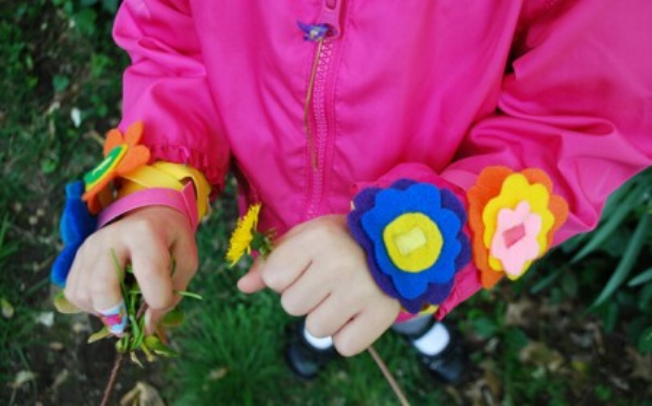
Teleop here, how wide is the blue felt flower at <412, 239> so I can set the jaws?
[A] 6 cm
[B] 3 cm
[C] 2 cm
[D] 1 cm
A
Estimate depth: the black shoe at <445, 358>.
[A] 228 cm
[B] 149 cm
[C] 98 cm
C
